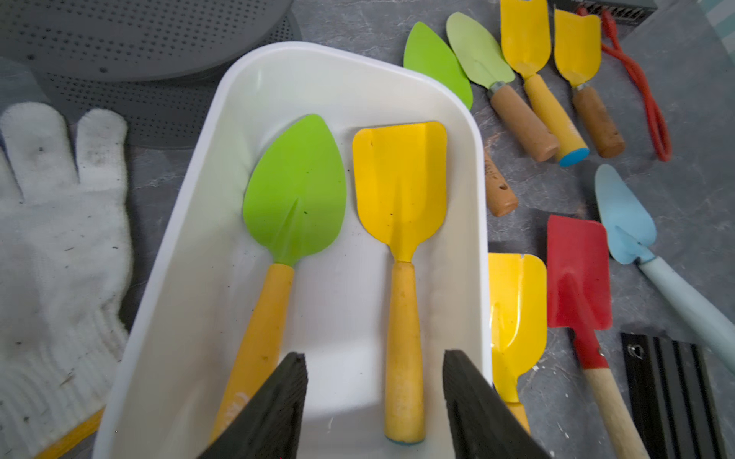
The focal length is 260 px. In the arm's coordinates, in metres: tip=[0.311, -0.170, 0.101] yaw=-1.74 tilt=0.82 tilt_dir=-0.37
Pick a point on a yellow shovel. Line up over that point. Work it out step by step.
Yellow shovel: at (399, 186)
Where the gripper would land: (343, 343)
Gap right in the picture ≈ 0.037 m
Gap up in the picture ≈ 0.109 m
Picture right, in the arm's axes = (cos(yaw), sin(yaw)) = (cos(-1.74), sin(-1.74)) = (-0.168, -0.986)
Picture up, in the arm's axes = (-sin(yaw), cos(yaw)) = (0.986, -0.168)
Move = gap right × picture right + gap up × picture up = 0.037 × (-0.168, -0.986) + 0.109 × (0.986, -0.168) = (0.101, -0.055) m
Goal = tip + move = (0.311, -0.170) + (0.101, -0.055) = (0.412, -0.225) m
Distance to move = √(0.101² + (-0.055)²) = 0.115 m
Lined up already (within 0.02 m)? 0.115 ≥ 0.02, so no
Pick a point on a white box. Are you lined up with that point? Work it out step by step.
White box: at (317, 68)
Where the gripper would land: (343, 343)
Gap right in the picture ≈ -0.030 m
Gap up in the picture ≈ 0.159 m
Picture right, in the arm's axes = (cos(yaw), sin(yaw)) = (cos(-1.74), sin(-1.74)) = (-0.168, -0.986)
Picture up, in the arm's axes = (-sin(yaw), cos(yaw)) = (0.986, -0.168)
Move = gap right × picture right + gap up × picture up = -0.030 × (-0.168, -0.986) + 0.159 × (0.986, -0.168) = (0.162, 0.003) m
Goal = tip + move = (0.311, -0.170) + (0.162, 0.003) = (0.473, -0.167) m
Distance to move = √(0.162² + 0.003²) = 0.162 m
Lined up (within 0.02 m)? 0.162 ≥ 0.02, so no
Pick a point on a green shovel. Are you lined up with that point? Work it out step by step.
Green shovel: at (297, 190)
Where the gripper would land: (343, 343)
Gap right in the picture ≈ -0.040 m
Gap up in the picture ≈ 0.099 m
Picture right, in the arm's axes = (cos(yaw), sin(yaw)) = (cos(-1.74), sin(-1.74)) = (-0.168, -0.986)
Picture up, in the arm's axes = (-sin(yaw), cos(yaw)) = (0.986, -0.168)
Move = gap right × picture right + gap up × picture up = -0.040 × (-0.168, -0.986) + 0.099 × (0.986, -0.168) = (0.104, 0.023) m
Goal = tip + move = (0.311, -0.170) + (0.104, 0.023) = (0.415, -0.147) m
Distance to move = √(0.104² + 0.023²) = 0.107 m
Lined up (within 0.02 m)? 0.107 ≥ 0.02, so no
